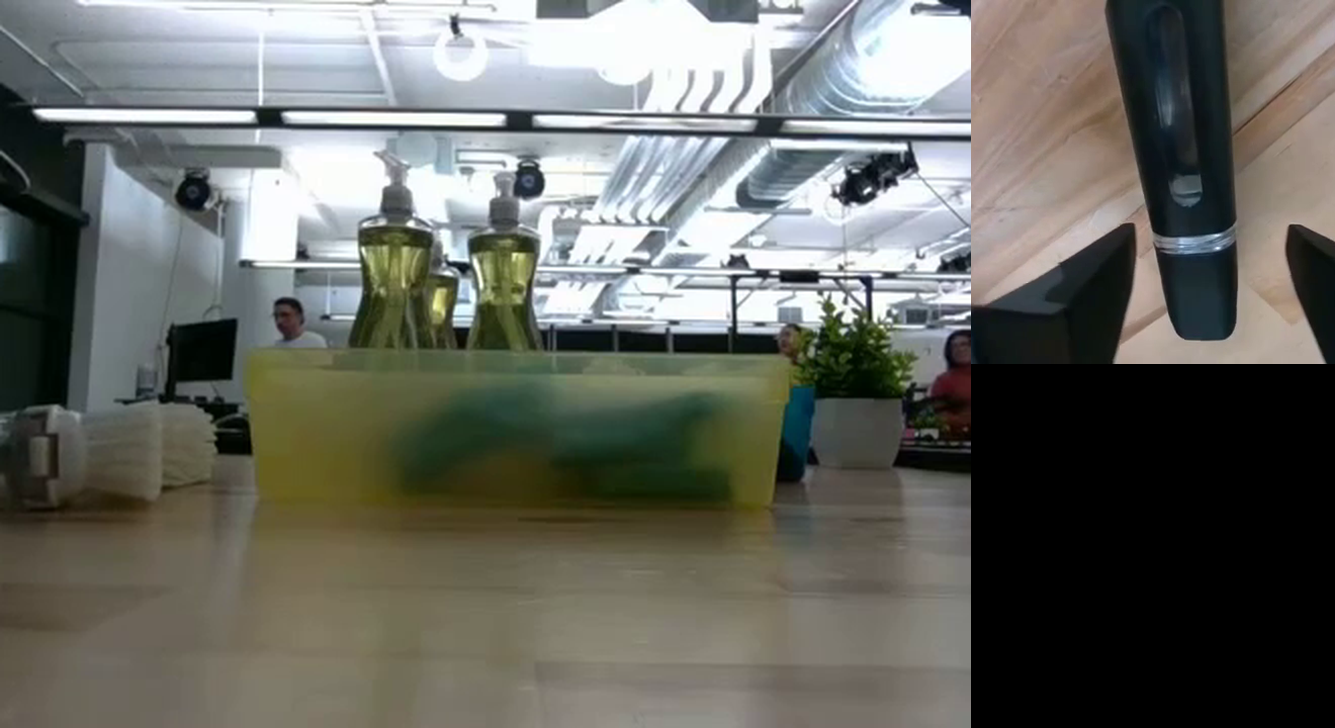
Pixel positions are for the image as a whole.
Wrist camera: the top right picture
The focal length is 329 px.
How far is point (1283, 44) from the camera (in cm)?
10.0
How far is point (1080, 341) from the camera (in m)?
0.062
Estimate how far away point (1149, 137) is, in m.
0.081
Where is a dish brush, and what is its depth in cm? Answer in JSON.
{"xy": [1176, 152], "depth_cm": 8.2}
